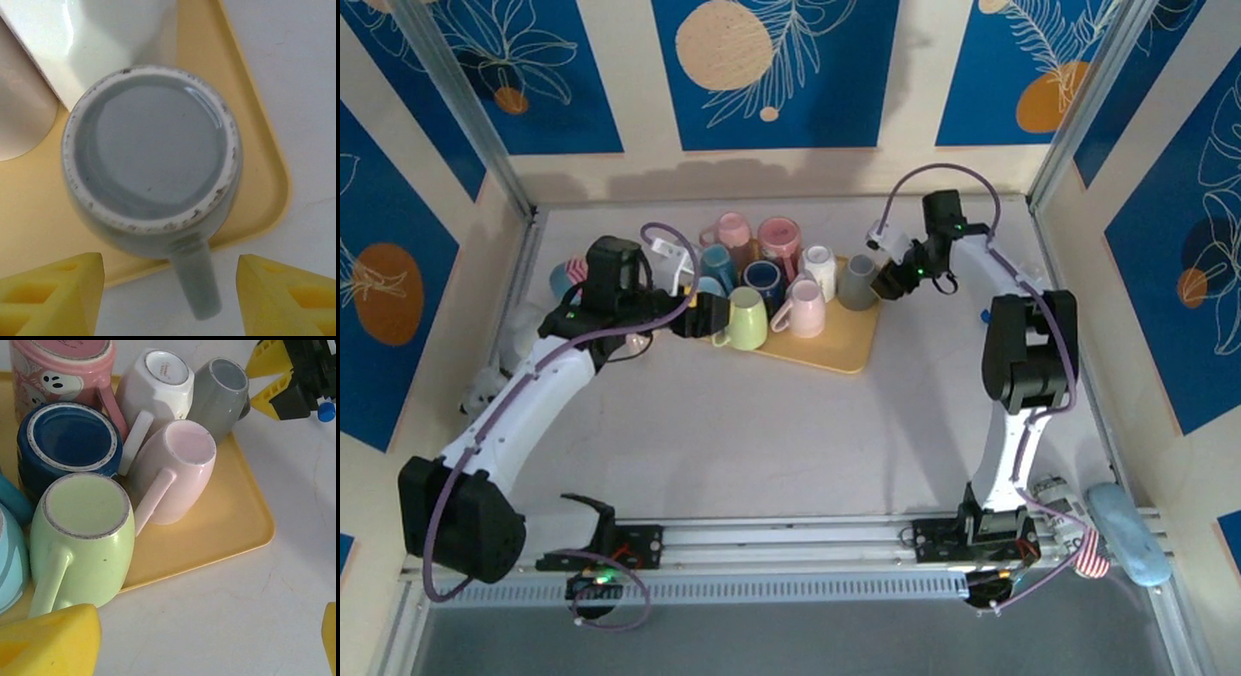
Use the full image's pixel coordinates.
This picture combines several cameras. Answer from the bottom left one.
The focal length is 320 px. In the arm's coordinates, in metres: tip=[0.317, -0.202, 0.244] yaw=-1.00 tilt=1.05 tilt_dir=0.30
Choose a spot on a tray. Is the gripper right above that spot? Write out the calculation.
Tray: pixel (221, 534)
Where the gripper would land: (102, 665)
Gap right in the image ≈ 0.117 m
Gap up in the image ≈ 0.143 m
Image right, in the arm's axes = (cos(yaw), sin(yaw)) = (cos(-1.00), sin(-1.00)) = (0.540, -0.841)
Image up, in the arm's axes = (-sin(yaw), cos(yaw)) = (0.841, 0.540)
Move = gap right × image right + gap up × image up = 0.117 × (0.540, -0.841) + 0.143 × (0.841, 0.540) = (0.183, -0.021) m
Goal = tip + move = (0.317, -0.202) + (0.183, -0.021) = (0.500, -0.223) m
Distance to move = √(0.183² + (-0.021)²) = 0.184 m
Lined up (within 0.02 m)? 0.184 ≥ 0.02, so no
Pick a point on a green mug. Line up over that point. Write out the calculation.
Green mug: pixel (82, 526)
Where the gripper would land: (102, 665)
Gap right in the image ≈ -0.041 m
Gap up in the image ≈ 0.074 m
Image right, in the arm's axes = (cos(yaw), sin(yaw)) = (cos(-1.00), sin(-1.00)) = (0.540, -0.841)
Image up, in the arm's axes = (-sin(yaw), cos(yaw)) = (0.841, 0.540)
Move = gap right × image right + gap up × image up = -0.041 × (0.540, -0.841) + 0.074 × (0.841, 0.540) = (0.040, 0.074) m
Goal = tip + move = (0.317, -0.202) + (0.040, 0.074) = (0.357, -0.128) m
Distance to move = √(0.040² + 0.074²) = 0.084 m
Lined up to begin with (within 0.02 m)? 0.084 ≥ 0.02, so no
